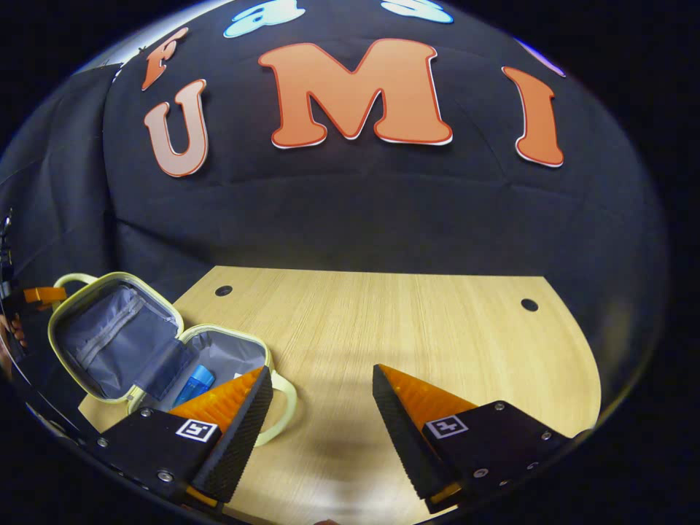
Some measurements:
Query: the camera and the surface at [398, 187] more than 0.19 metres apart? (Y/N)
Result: Y.
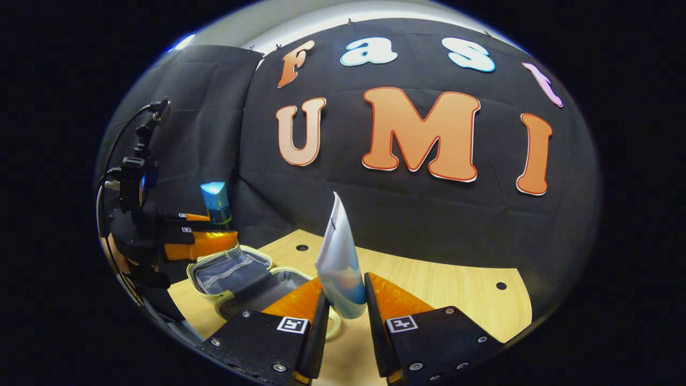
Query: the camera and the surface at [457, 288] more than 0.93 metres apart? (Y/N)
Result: N.
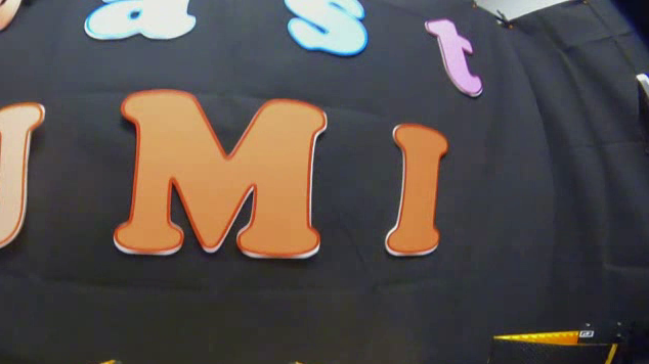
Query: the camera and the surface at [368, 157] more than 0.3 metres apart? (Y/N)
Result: Y.
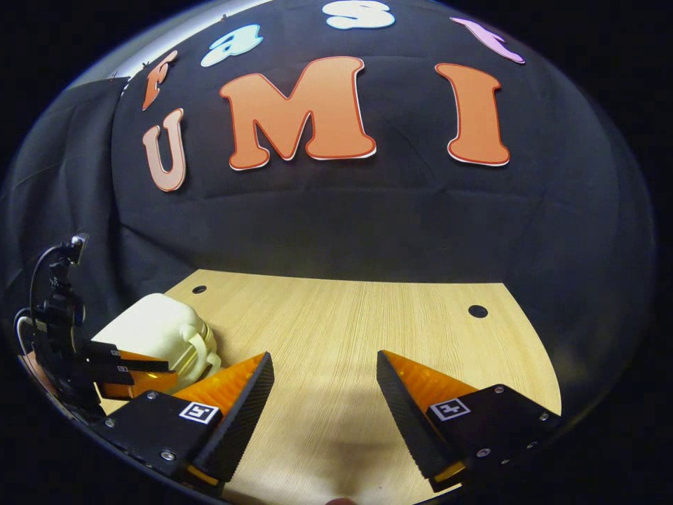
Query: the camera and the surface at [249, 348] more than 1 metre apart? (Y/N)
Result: N.
